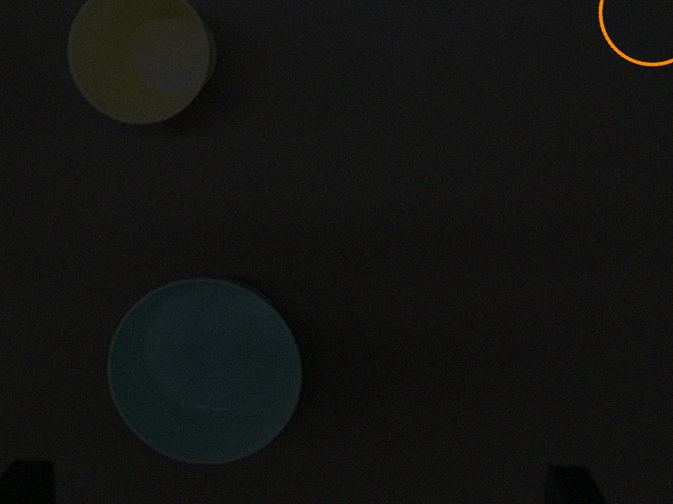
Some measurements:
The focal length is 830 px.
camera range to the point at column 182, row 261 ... 554 millimeters.
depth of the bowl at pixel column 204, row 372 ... 570 millimeters.
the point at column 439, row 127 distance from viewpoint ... 524 millimeters.
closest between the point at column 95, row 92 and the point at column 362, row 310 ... The point at column 95, row 92.
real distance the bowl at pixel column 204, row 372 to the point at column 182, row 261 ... 77 millimeters.
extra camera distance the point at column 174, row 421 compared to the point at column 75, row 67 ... 103 millimeters.
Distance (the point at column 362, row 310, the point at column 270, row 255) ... 71 millimeters.
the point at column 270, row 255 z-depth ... 551 millimeters.
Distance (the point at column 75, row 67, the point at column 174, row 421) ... 241 millimeters.
